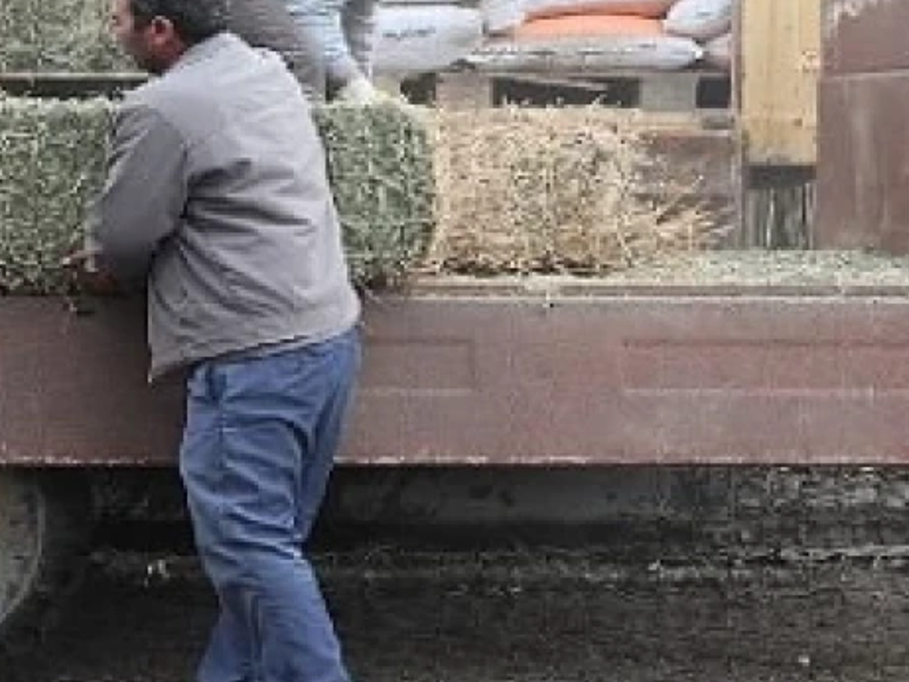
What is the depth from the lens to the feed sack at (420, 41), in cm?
821.1
